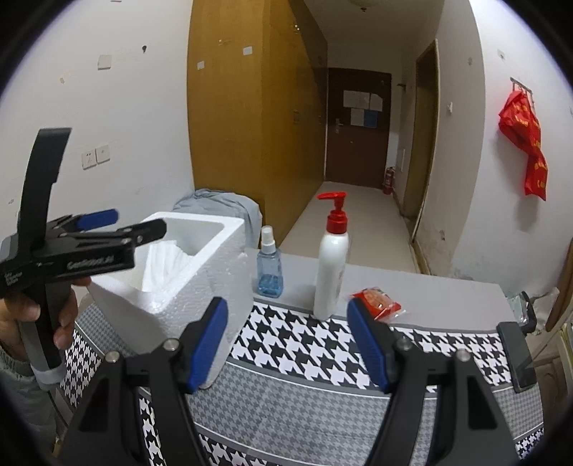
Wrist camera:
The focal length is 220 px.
closest to lens, the spot at pixel (275, 306) or the spot at pixel (231, 342) - the spot at pixel (231, 342)
the spot at pixel (258, 112) distance from lens - 112 cm
nearer item, the spot at pixel (365, 112) vs the spot at pixel (255, 62) - the spot at pixel (255, 62)
the spot at pixel (255, 62) to the spot at pixel (231, 342) dist - 138 cm
dist the spot at pixel (352, 70) to the spot at pixel (258, 112) - 275 cm
the spot at pixel (352, 70) depth value - 258 cm
estimated depth of the spot at pixel (123, 118) - 78 cm
estimated 3D distance, the spot at pixel (275, 306) to the spot at pixel (365, 112) - 359 cm
